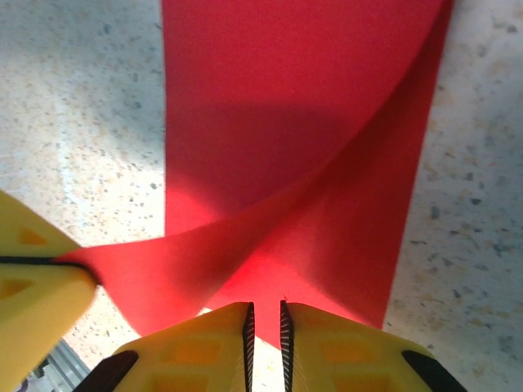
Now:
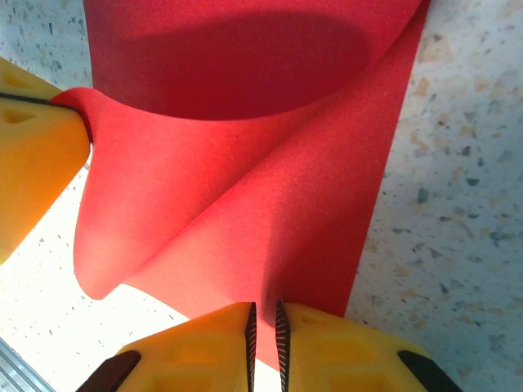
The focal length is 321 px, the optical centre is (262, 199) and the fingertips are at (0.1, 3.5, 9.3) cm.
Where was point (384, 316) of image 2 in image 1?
[406, 318]
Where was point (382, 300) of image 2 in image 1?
[404, 304]
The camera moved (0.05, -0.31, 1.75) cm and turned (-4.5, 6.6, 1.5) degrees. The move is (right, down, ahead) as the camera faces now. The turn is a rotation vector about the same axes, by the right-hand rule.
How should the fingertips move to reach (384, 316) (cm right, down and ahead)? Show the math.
Same point in image 1: (406, 318)
Lens distortion: small
Corrected for the turn = (406, 318) rotated by (4.5, -6.6, -1.5) degrees = (363, 283)
Shift in y = 283 − 316 = -33 px
Pixels from centre = 283 − 199 = 84 px
Depth = (focal length × move down − pixels from centre × move ahead) ÷ shift = (321 × (-0.31) − 84 × 1.75) ÷ (-33) = (-99.51 − 147) ÷ (-33) = -246.51 ÷ (-33) = 7.5 cm
Right of the camera = (x − centre x) × depth ÷ focal length = (384 − 262) × 7.5 ÷ 321 = 2.9 cm
Down from the camera = (y − centre y) × depth ÷ focal length = (316 − 199) × 7.5 ÷ 321 = 2.7 cm
Offset = (right, down, depth) − fingertips = (2.9, 2.7, 7.5) − (0.1, 3.5, 9.3) = (2.8, -0.8, -1.8) cm
Would the fingertips close on that exact spot? maybe
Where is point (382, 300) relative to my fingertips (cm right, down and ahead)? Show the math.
Same point in image 1: (404, 304)
Lens distortion: small
Corrected for the turn = (404, 304) rotated by (4.5, -6.6, -1.5) degrees = (361, 270)
Shift in y = 270 − 300 = -30 px
Pixels from centre = 270 − 199 = 71 px
Depth = (focal length × move down − pixels from centre × move ahead) ÷ shift = (321 × (-0.31) − 71 × 1.75) ÷ (-30) = (-99.51 − 124.25) ÷ (-30) = -223.76 ÷ (-30) = 7.5 cm
Right of the camera = (x − centre x) × depth ÷ focal length = (382 − 262) × 7.5 ÷ 321 = 2.8 cm
Down from the camera = (y − centre y) × depth ÷ focal length = (300 − 199) × 7.5 ÷ 321 = 2.4 cm
Offset = (right, down, depth) − fingertips = (2.8, 2.4, 7.5) − (0.1, 3.5, 9.3) = (2.7, -1.1, -1.8) cm
Would the fingertips close on that exact spot? maybe
